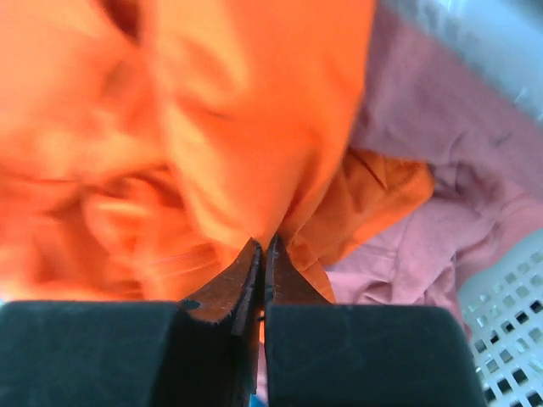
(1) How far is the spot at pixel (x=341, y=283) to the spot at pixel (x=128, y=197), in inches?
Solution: ~5.7 inches
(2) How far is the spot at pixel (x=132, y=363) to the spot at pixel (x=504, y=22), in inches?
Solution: ~6.2 inches
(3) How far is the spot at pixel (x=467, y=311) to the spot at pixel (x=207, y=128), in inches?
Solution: ~9.0 inches
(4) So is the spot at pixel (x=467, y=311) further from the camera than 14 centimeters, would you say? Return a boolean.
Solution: True
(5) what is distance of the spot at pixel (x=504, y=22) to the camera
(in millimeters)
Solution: Roughly 123 millimeters from the viewpoint.
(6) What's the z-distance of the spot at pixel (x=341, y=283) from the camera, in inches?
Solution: Somewhere near 8.8 inches.
